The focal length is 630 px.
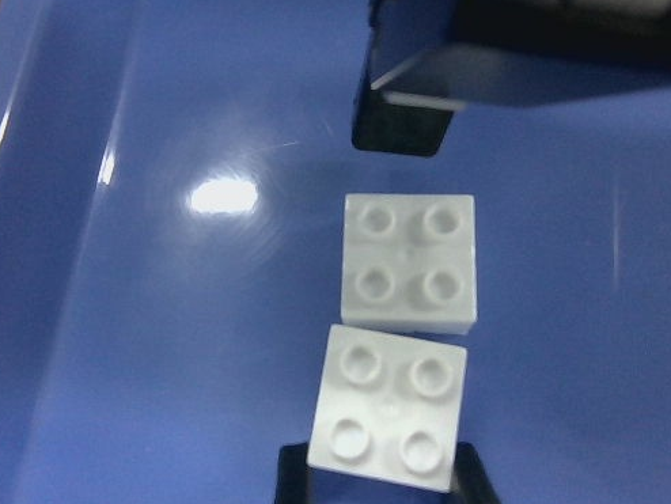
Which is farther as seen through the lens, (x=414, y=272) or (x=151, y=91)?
(x=151, y=91)

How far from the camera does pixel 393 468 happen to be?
0.139 m

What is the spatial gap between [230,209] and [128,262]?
0.106 ft

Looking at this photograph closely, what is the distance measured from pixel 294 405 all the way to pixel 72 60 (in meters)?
0.116

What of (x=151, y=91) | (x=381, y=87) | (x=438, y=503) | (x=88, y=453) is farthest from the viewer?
(x=151, y=91)

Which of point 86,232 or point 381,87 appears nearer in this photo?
point 381,87

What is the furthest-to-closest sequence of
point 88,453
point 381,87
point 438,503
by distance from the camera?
point 88,453, point 438,503, point 381,87

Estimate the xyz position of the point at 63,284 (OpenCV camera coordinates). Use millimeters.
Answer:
(-76, 9, 175)

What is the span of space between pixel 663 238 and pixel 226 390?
0.403 feet

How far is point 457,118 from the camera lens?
0.601 ft

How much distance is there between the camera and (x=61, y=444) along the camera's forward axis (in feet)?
0.540

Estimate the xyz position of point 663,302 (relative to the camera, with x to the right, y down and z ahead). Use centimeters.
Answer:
(8.5, 1.3, 16.4)

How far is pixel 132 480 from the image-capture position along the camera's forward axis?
0.161m

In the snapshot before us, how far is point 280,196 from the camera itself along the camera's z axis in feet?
0.592

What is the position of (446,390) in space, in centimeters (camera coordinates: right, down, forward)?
(2.5, 3.1, 14.1)

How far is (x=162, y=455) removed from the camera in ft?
0.532

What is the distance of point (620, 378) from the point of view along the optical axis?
0.523ft

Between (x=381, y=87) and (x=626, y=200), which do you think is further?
(x=626, y=200)

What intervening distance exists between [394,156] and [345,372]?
68mm

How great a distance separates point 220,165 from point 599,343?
0.114m

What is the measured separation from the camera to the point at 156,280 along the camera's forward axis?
17.6cm

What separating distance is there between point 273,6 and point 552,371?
0.136 meters

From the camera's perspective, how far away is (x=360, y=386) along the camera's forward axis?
0.144 metres
